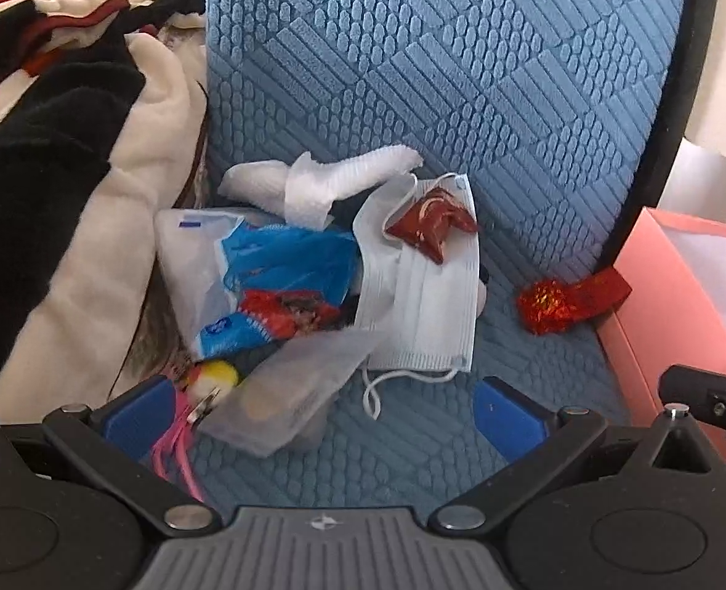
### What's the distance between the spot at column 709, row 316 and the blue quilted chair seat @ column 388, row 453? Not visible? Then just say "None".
approx 23.9cm

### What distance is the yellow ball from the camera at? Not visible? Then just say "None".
Approximately 28.1cm.

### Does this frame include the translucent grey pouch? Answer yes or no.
yes

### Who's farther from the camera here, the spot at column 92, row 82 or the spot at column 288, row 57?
Farther: the spot at column 288, row 57

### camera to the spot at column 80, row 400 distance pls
Roughly 18.6cm from the viewpoint.

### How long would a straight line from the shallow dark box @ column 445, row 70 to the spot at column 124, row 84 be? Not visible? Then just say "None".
None

